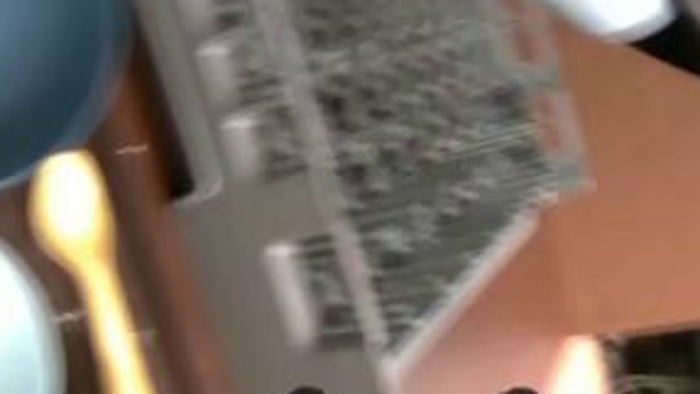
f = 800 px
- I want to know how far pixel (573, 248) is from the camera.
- Around 101 cm
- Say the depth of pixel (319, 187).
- Around 40 cm
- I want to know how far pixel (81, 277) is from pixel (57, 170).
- Around 5 cm
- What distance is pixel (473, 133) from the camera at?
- Around 75 cm
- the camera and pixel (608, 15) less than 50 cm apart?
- Yep
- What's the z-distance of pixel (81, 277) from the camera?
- Around 38 cm
